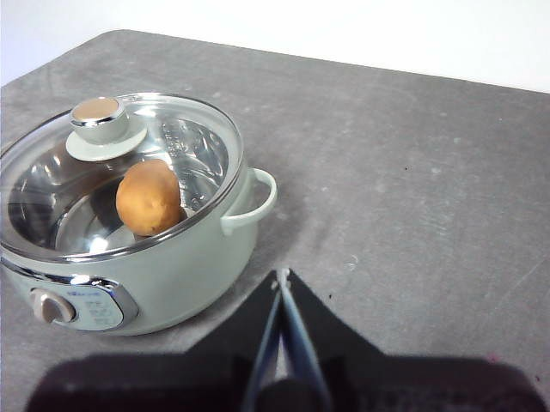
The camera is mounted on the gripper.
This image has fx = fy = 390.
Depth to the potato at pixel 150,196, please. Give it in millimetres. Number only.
383

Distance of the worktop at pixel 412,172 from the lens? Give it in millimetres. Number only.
540

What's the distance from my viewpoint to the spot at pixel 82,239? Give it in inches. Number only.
17.1

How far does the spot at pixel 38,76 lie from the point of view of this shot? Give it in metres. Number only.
0.806

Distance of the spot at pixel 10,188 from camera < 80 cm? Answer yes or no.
Yes

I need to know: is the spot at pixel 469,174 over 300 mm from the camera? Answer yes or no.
Yes

